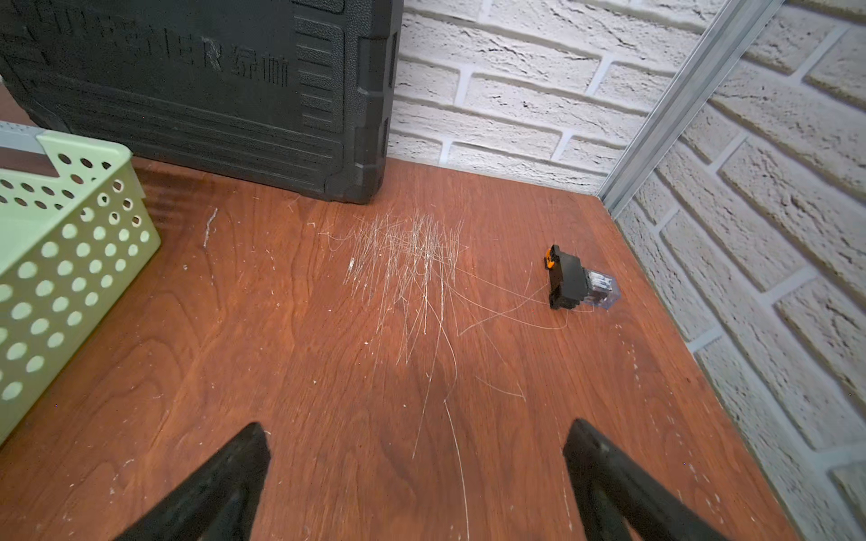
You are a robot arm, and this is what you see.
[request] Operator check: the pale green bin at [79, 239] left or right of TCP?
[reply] left
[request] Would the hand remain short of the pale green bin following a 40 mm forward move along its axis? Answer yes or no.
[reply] yes
